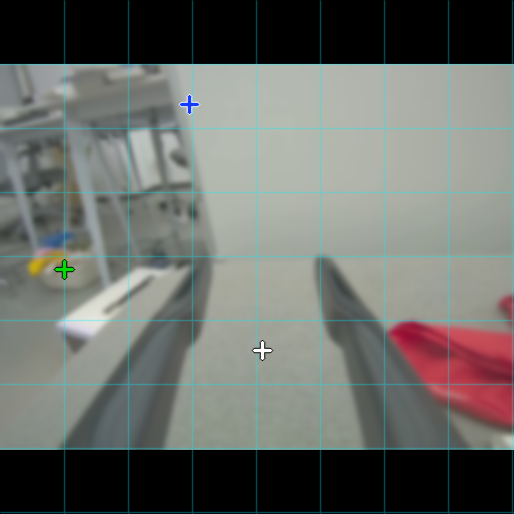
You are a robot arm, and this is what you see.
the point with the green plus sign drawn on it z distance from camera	112.7 centimetres
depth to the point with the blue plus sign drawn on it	60.6 centimetres
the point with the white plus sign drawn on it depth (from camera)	30.0 centimetres
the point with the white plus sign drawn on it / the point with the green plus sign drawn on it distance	119.0 centimetres
